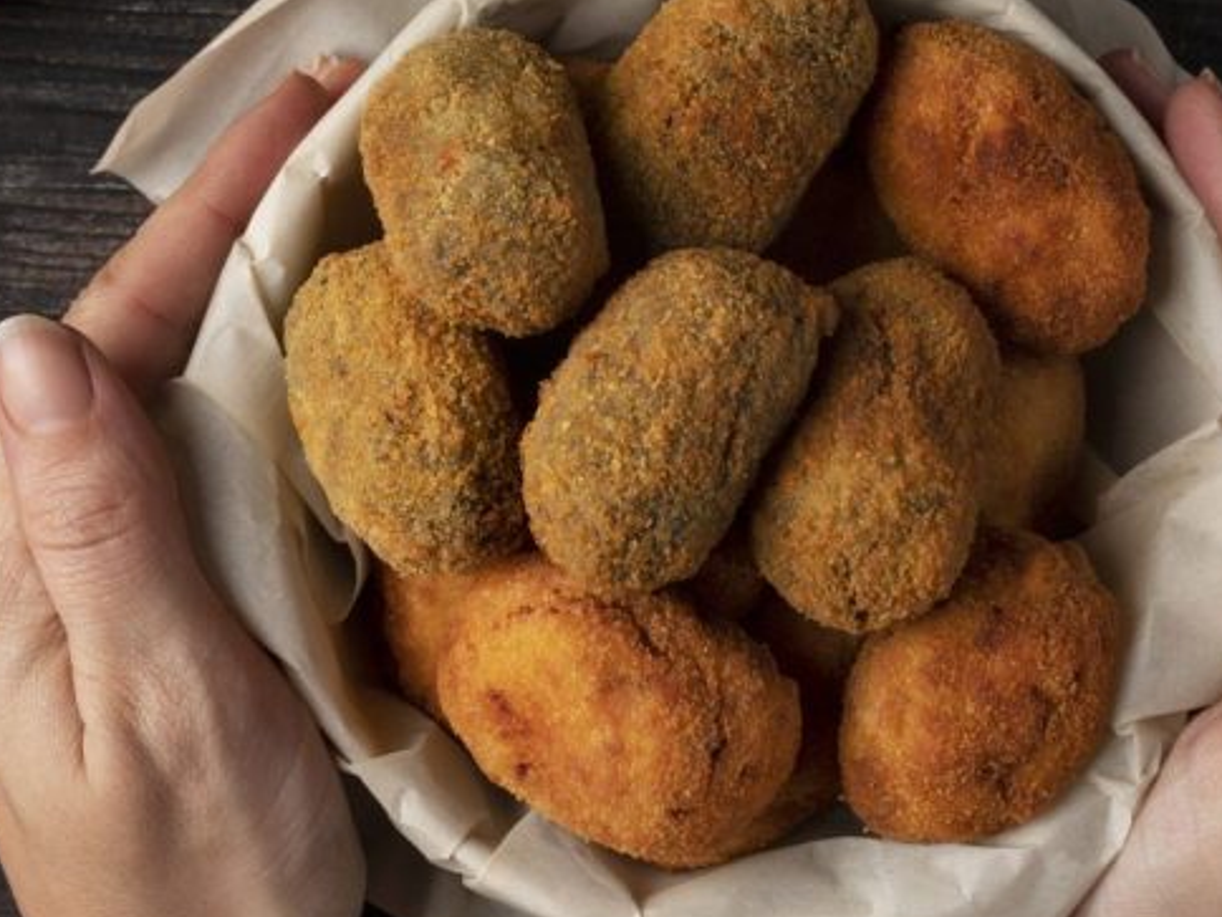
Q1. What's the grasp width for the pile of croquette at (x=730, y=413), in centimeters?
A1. About 11.4 cm.

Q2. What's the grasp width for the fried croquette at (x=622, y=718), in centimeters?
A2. About 3.4 cm.

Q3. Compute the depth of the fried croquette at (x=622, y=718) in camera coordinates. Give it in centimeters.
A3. About 41.4 cm.

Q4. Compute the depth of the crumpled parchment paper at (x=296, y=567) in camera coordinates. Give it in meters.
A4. About 0.441 m.

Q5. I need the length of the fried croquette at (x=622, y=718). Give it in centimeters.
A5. About 4.9 cm.

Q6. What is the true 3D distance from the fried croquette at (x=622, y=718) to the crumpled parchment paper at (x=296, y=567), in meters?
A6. About 0.054 m.

